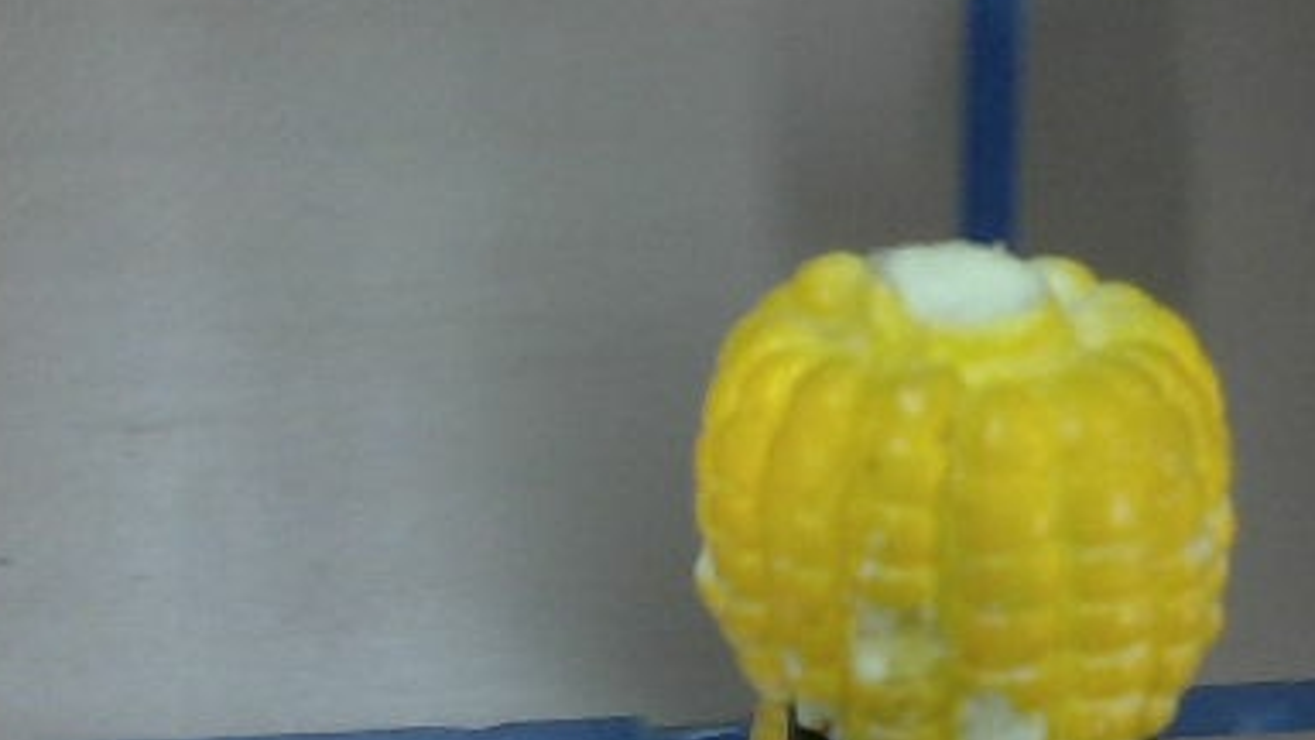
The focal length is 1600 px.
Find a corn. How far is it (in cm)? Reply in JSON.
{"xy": [970, 450], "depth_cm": 15.4}
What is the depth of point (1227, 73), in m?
0.297
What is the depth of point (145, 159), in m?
0.283
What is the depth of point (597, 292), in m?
0.294
